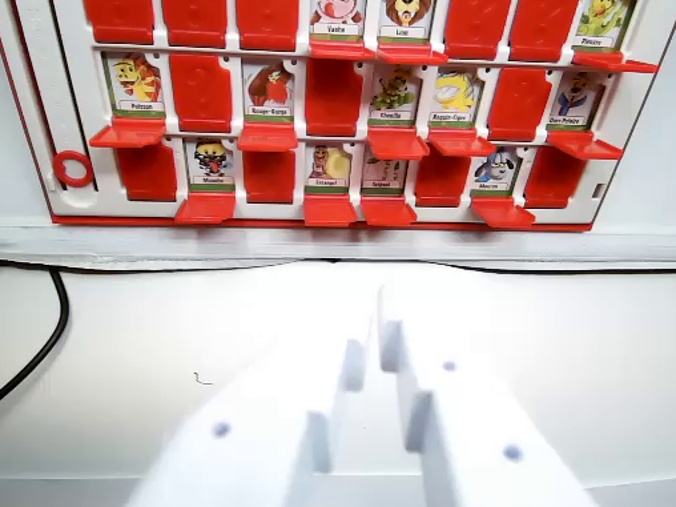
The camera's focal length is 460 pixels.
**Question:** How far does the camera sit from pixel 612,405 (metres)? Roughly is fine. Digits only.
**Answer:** 0.29

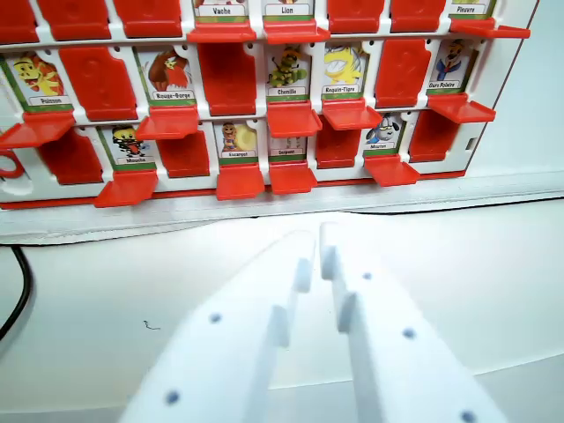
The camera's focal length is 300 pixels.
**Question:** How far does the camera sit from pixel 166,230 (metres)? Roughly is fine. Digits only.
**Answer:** 0.21

